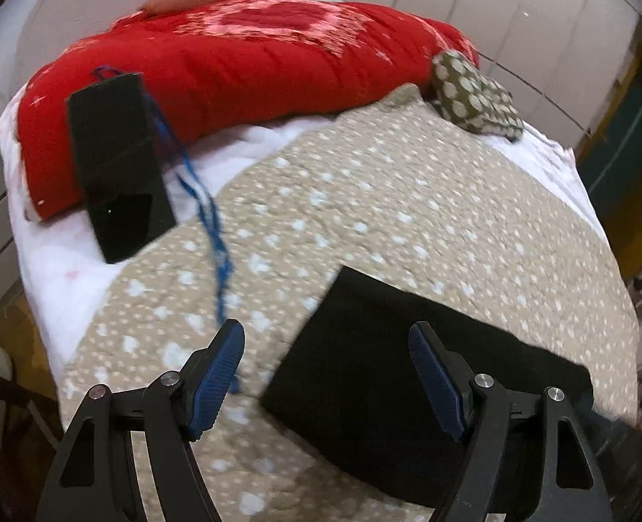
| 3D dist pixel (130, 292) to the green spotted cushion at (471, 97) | 70.7 cm |
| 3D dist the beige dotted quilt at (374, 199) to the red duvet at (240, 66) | 21.5 cm |
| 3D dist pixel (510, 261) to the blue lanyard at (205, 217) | 34.8 cm |
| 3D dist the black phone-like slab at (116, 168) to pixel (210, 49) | 16.8 cm |
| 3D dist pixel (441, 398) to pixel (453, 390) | 0.7 cm |
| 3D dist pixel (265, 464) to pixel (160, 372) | 8.4 cm |
